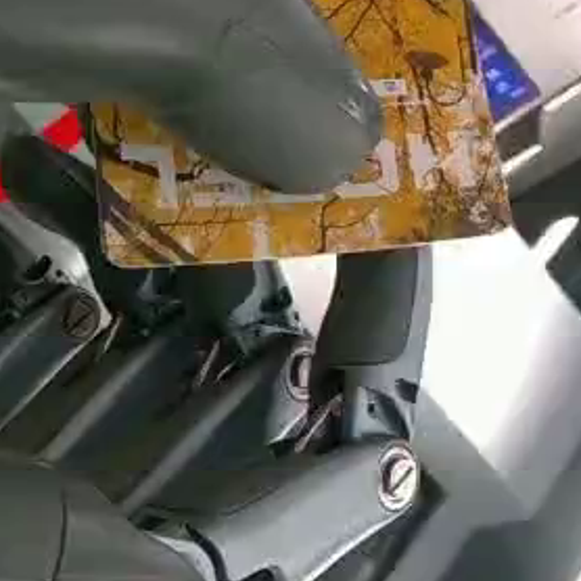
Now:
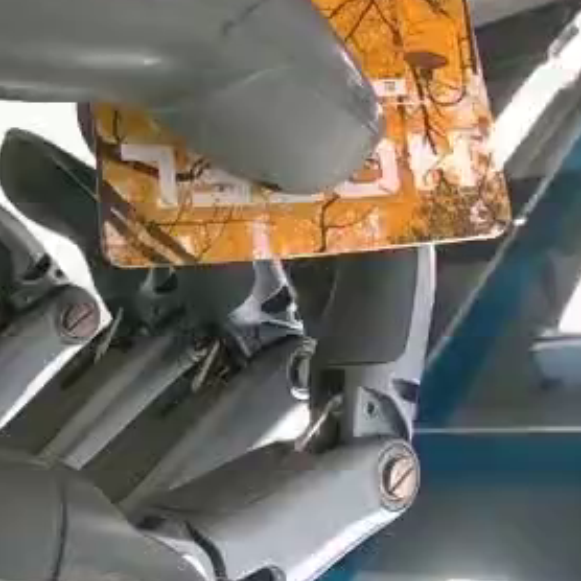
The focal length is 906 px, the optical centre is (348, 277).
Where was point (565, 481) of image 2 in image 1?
out of view
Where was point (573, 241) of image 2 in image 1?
out of view
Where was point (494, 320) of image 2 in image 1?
out of view
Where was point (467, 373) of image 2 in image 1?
out of view
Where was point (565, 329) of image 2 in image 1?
out of view
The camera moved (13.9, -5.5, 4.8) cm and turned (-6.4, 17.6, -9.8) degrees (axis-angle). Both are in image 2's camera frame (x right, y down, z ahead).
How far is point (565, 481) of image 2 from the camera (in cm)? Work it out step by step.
Same point in image 1: out of view, so can't triangulate
Estimated depth: about 242.4 cm
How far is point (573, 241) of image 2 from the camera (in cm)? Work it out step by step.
Same point in image 1: out of view, so can't triangulate
Estimated depth: about 331.7 cm
